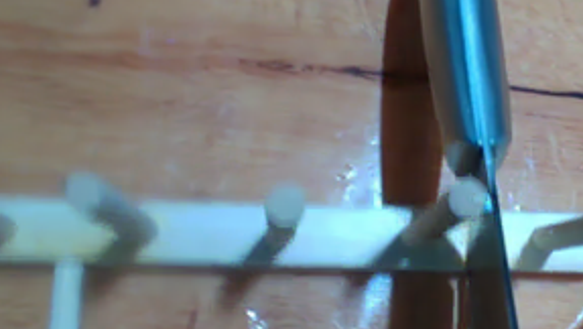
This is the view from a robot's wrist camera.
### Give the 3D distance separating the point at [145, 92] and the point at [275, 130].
45 mm.

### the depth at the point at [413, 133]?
313 mm.

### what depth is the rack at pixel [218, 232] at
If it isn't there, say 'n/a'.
291 mm.

